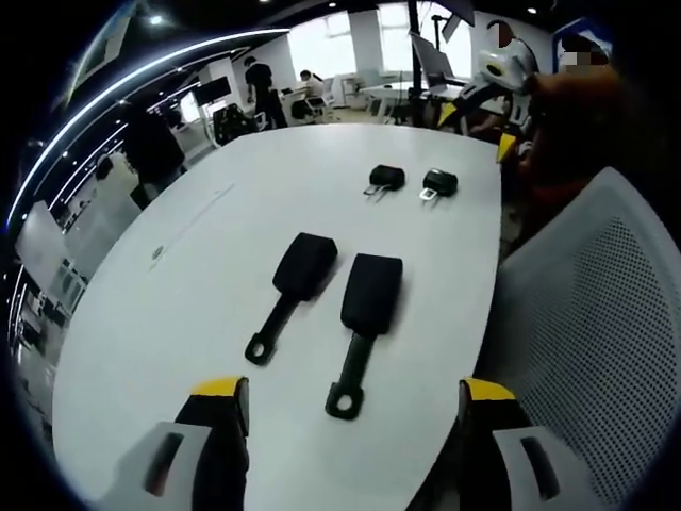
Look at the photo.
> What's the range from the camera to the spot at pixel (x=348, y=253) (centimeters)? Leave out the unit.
27.5
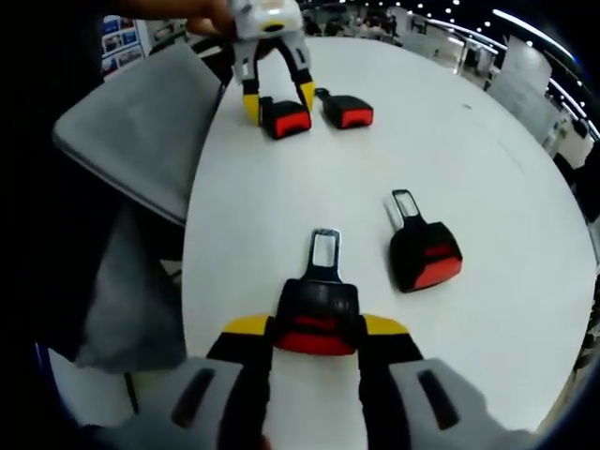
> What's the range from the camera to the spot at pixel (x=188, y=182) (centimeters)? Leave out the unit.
21.7
